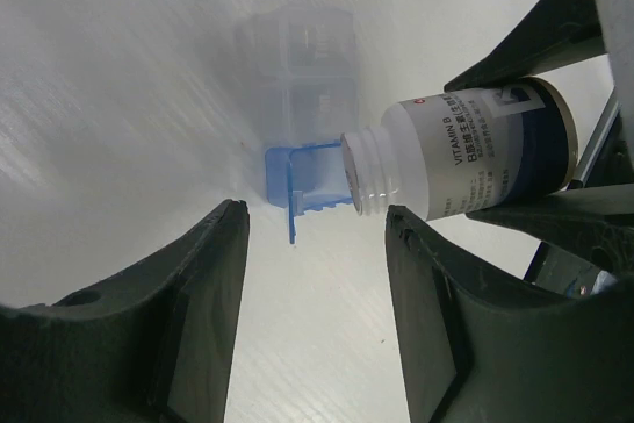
How far does the bottle sit to either side of the jaws? right by 5 centimeters
Say the depth of the bottle. 17 centimeters
